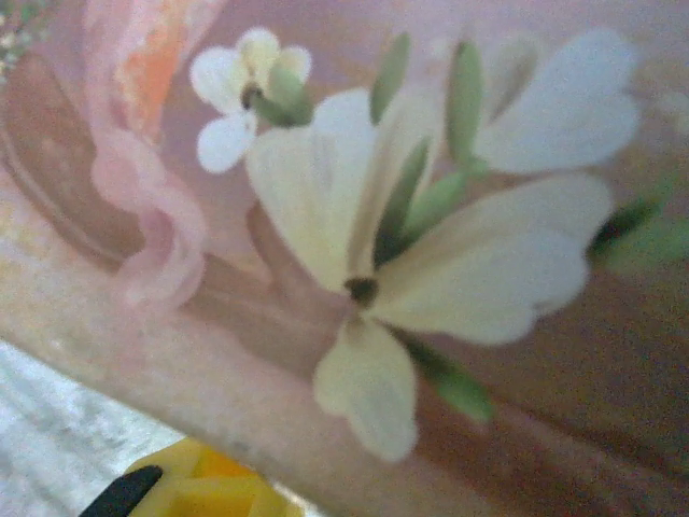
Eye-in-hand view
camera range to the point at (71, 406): 20.7 centimeters
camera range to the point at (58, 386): 20.9 centimeters
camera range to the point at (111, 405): 19.8 centimeters
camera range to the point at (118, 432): 19.7 centimeters
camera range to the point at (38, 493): 22.1 centimeters
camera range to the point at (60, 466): 21.4 centimeters
